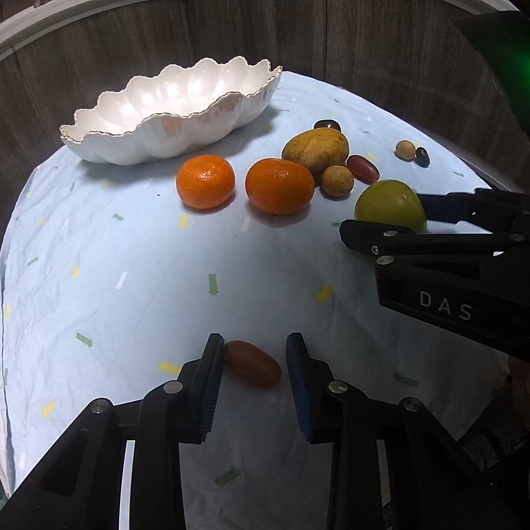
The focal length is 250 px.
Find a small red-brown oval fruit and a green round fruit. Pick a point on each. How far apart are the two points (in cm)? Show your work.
Small red-brown oval fruit: at (253, 364), depth ≈ 11.1 cm
Green round fruit: at (390, 206), depth ≈ 12.3 cm
Offset across the image ≈ 11.1 cm
Depth offset = 12.3 − 11.1 = 1.2 cm
Total distance = √(offset across the image² + depth offset²) = √(11.1² + 1.2²) = 11.2 cm
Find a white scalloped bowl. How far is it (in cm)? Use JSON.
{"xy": [171, 118], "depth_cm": 15.9}
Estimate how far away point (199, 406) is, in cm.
7.2
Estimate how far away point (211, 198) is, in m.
0.17
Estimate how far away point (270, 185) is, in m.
0.15
